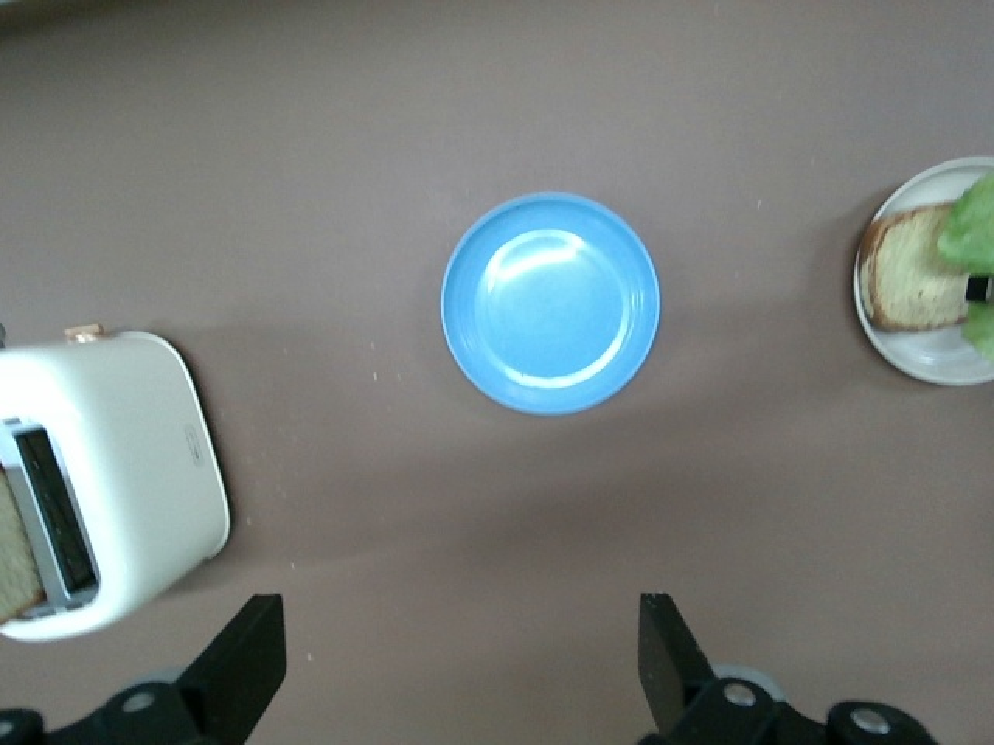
The direction the toaster must move sideways to be horizontally centred in the image is right.
To reach the blue plate at 550,287, the toaster would have to move horizontally in the image, toward the right.
Looking at the image, the toaster is positioned relative to the blue plate at 550,287 in this vertical direction: down.
